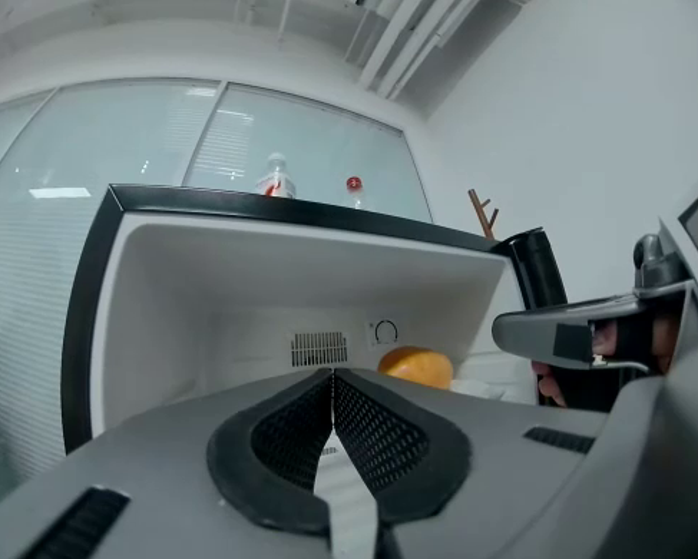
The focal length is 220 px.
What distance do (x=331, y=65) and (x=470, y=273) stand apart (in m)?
1.807

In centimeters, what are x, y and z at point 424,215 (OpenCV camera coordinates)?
(36.9, -30.3, 99.2)

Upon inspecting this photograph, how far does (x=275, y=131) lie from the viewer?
776 millimetres

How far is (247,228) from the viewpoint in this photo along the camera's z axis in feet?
0.388

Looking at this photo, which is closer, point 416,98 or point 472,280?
point 472,280

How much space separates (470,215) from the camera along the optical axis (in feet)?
3.536

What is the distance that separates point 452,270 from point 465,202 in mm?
1119

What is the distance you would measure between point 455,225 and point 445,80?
1.123 metres

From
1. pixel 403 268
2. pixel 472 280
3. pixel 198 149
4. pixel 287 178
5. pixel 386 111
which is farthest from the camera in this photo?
pixel 386 111

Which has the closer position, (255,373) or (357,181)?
(255,373)

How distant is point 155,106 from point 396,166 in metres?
1.194

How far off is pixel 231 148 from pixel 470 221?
120.3 cm

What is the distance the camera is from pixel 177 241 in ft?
0.362

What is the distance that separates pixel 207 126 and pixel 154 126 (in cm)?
22.7

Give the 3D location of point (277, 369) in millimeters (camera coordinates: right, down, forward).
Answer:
(-97, 126, 281)

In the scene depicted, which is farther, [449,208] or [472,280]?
[449,208]

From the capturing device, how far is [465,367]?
0.278 m

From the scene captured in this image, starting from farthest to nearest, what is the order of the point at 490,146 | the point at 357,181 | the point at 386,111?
1. the point at 386,111
2. the point at 490,146
3. the point at 357,181

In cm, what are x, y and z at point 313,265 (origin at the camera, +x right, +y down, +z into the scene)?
(-3.0, -1.1, 17.7)

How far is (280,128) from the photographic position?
79.1 centimetres

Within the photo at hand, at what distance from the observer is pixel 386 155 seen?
1024 millimetres

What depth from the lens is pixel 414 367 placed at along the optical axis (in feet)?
0.673

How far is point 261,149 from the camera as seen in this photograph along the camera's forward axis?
72.0cm
